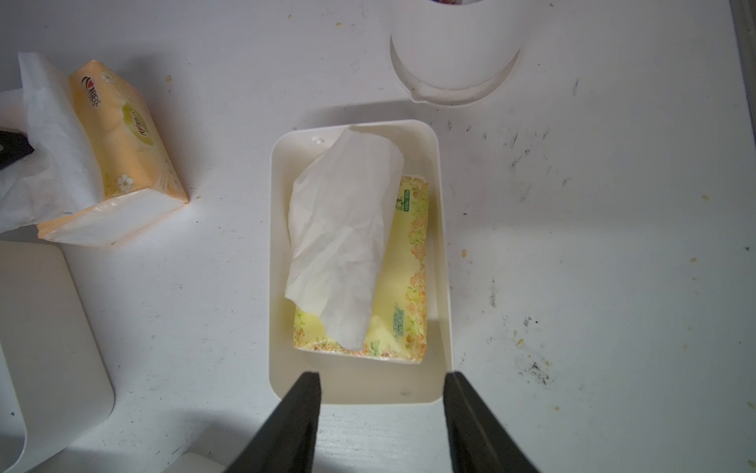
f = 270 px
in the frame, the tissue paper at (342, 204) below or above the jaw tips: Above.
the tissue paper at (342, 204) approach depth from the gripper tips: 0.104 m.
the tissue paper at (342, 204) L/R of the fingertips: Left.
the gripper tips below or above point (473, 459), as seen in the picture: Above.
